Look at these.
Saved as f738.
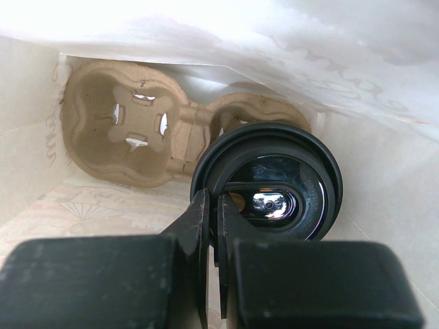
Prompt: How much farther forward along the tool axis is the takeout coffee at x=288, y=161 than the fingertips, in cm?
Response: 1.4

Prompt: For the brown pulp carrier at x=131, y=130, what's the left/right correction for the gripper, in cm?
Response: 8.8 left

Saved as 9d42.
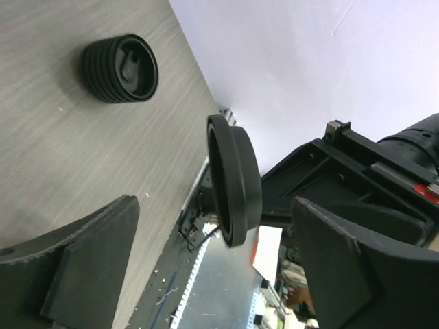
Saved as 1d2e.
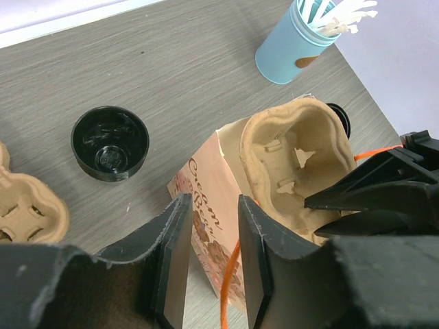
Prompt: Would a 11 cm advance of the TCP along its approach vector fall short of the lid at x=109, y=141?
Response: Yes.

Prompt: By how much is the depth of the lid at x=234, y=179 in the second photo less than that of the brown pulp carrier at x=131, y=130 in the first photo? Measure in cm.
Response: 12.7

